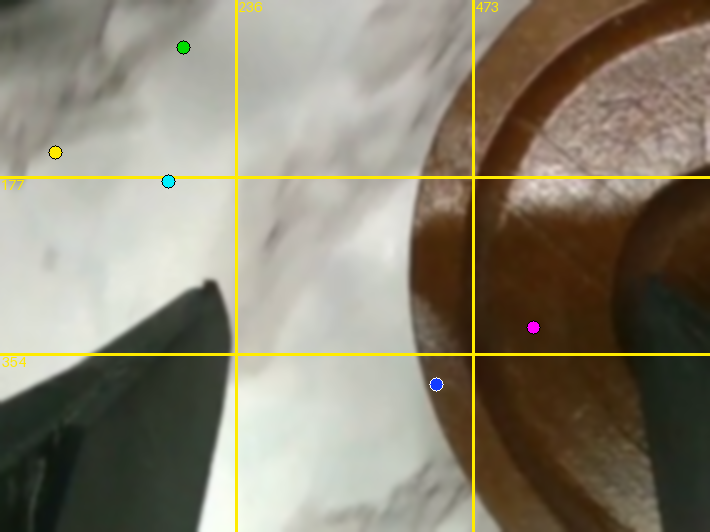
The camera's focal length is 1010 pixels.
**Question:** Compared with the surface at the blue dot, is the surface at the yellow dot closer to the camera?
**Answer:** no

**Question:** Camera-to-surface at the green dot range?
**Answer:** 20.3 cm

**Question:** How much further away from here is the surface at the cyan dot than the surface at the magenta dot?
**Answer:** 5.6 cm

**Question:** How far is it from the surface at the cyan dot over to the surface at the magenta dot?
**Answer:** 9.1 cm

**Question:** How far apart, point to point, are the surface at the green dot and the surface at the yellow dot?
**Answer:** 4.8 cm

